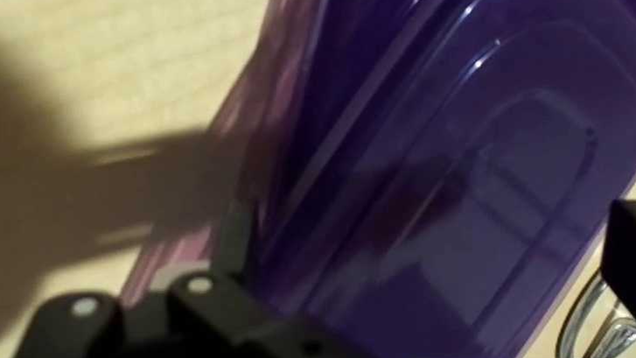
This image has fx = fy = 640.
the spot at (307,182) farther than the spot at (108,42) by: 0.04 m.
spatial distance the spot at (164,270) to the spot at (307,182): 0.08 m.
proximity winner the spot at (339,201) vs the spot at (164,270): The spot at (164,270).
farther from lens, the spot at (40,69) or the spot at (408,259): The spot at (408,259).
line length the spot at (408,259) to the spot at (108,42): 0.13 m.
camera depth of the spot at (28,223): 0.17 m.
